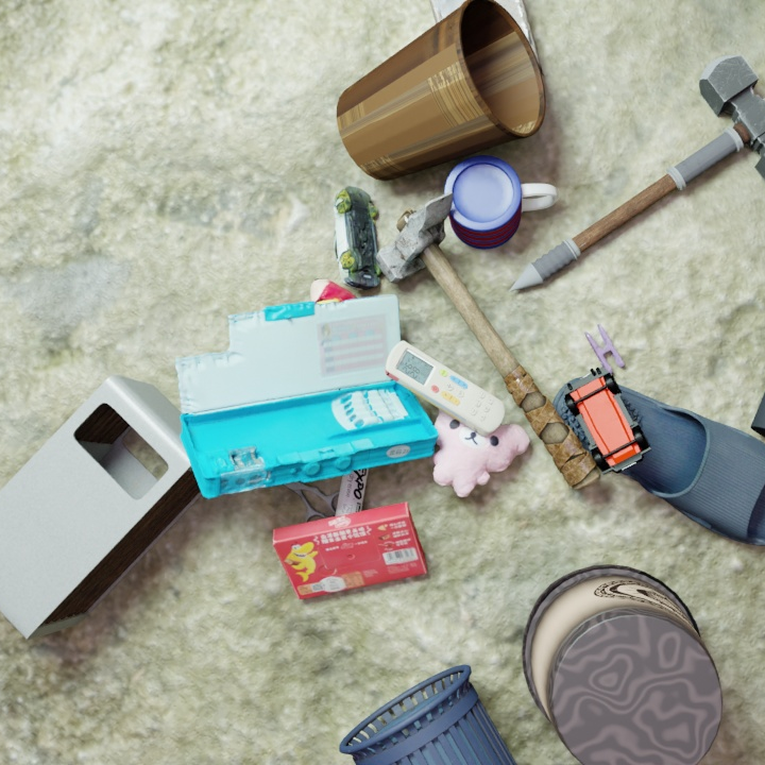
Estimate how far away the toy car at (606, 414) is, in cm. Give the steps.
Edges: (591, 371), (639, 460)
Real size: about 9.4 cm
Size in pixels = sqrt((639 - 591)^2 + (460 - 371)^2) = 101 px
Focal length: about 970 px
Distance from the camera = focal length * real size / size in pixels = 970 * 9.4 / 101 = 90.3 cm
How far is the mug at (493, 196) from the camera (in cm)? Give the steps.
Edges: (444, 189), (556, 189)
Real size: about 11.2 cm
Size in pixels = 556 - 444 = 112 px
Distance from the camera = focal length * real size / size in pixels = 970 * 11.2 / 112 = 97.0 cm
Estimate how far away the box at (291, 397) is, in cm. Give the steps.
Edges: (184, 450), (417, 398)
Real size: about 22.5 cm
Size in pixels = sqrt((417 - 184)^2 + (450 - 398)^2) = 239 px
Distance from the camera = focal length * real size / size in pixels = 970 * 22.5 / 239 = 91.3 cm
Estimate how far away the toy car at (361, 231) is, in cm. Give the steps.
Edges: (354, 186), (359, 289)
Real size: about 10.6 cm
Size in pixels = sqrt((359 - 354)^2 + (289 - 186)^2) = 103 px
Distance from the camera = focal length * real size / size in pixels = 970 * 10.6 / 103 = 99.8 cm
